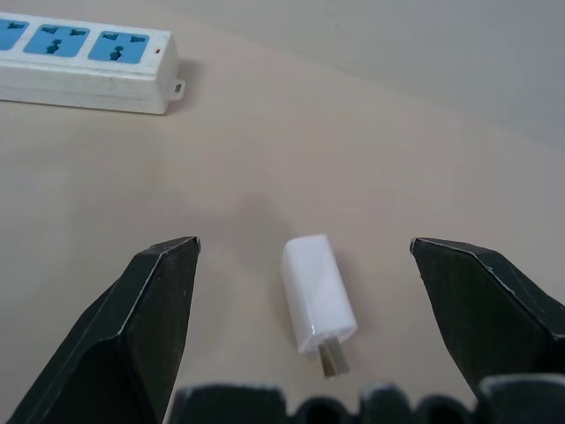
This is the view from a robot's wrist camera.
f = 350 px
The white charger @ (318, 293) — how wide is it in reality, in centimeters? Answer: 3.0 centimeters
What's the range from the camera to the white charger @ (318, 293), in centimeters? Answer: 16.9 centimeters
